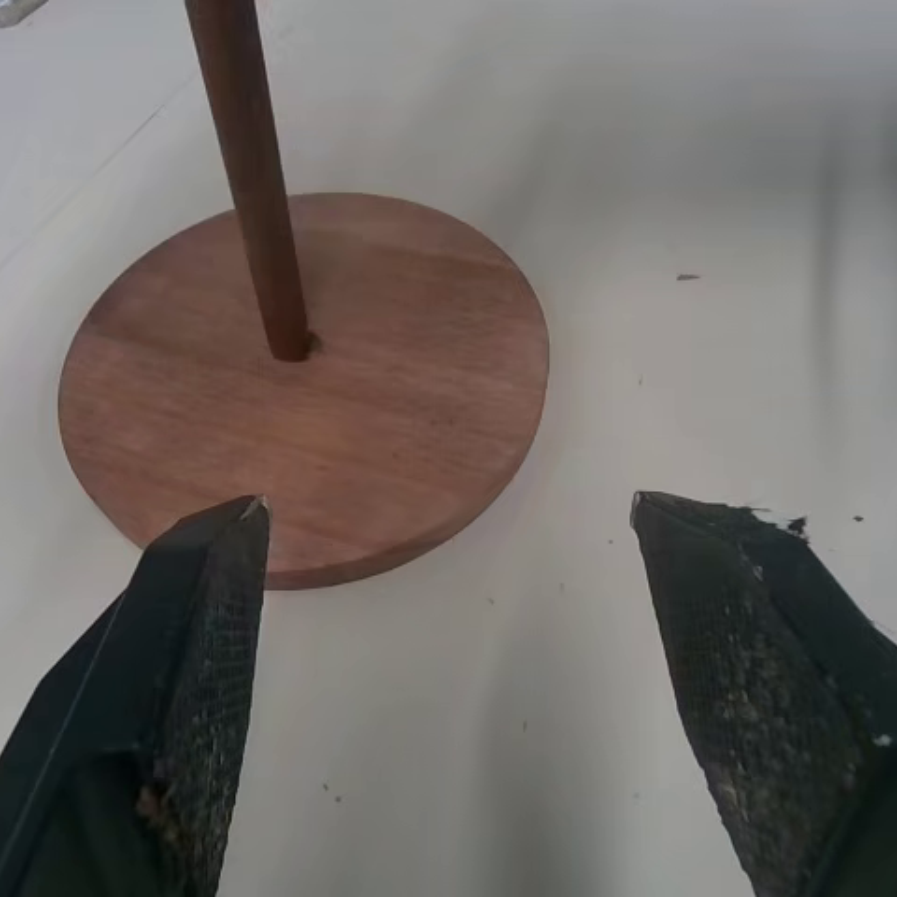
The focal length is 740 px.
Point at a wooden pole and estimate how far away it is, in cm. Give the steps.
Location: (255, 176)
Opposite edges: (228, 184), (281, 171)
Size in pixels = sqrt((281 - 228)^2 + (184 - 171)^2) = 55 px
Physical size: about 1.2 cm
Distance from the camera = focal length * physical size / size in pixels = 740 * 1.2 / 55 = 16.1 cm
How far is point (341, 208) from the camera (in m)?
0.252
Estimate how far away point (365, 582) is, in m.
0.184
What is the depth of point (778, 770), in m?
0.068
